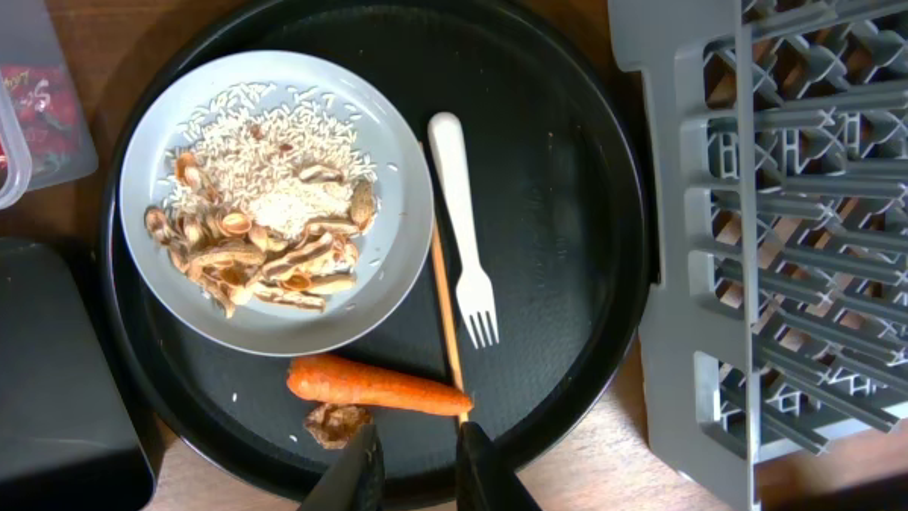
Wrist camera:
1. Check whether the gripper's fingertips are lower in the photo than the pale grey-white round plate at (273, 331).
Yes.
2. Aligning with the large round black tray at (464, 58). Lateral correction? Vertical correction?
Right: 1.0 inches, up: 2.3 inches.
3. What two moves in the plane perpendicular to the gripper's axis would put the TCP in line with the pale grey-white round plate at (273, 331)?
Left: 3.9 inches, down: 4.2 inches.
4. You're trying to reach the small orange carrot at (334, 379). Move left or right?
Left.
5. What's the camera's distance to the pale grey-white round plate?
Around 12.9 inches.
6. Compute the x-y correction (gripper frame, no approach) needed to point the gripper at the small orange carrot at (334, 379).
Left: 2.3 inches, down: 5.1 inches.
